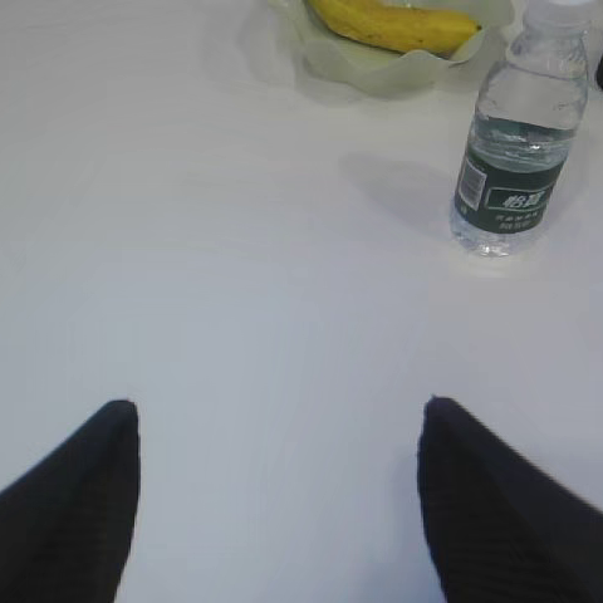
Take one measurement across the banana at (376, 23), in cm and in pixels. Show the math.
True size ≈ 13.9 cm
Edges: (320, 16), (470, 37)
Size in the image = √((470 - 320)² + (37 - 16)²) = 151 px
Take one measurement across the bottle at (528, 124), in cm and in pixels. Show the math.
True size ≈ 5.5 cm
Edges: (475, 109), (573, 138)
Size in the image = √((573 - 475)² + (138 - 109)²) = 102 px
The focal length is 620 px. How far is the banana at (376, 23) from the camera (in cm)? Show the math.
Distance from the camera = focal length · true size / size in the image = 620 · 13.9 / 151 = 57.1 cm
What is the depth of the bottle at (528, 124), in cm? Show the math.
Distance from the camera = focal length · true size / size in the image = 620 · 5.5 / 102 = 33.4 cm
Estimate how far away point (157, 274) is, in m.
0.426
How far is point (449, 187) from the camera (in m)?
0.463
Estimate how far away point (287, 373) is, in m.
0.375
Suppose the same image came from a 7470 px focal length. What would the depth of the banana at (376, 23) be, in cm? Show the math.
Distance from the camera = focal length · true size / size in the image = 7470 · 13.9 / 151 = 687.6 cm
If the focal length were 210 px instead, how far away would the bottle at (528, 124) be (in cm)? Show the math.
Distance from the camera = focal length · true size / size in the image = 210 · 5.5 / 102 = 11.3 cm
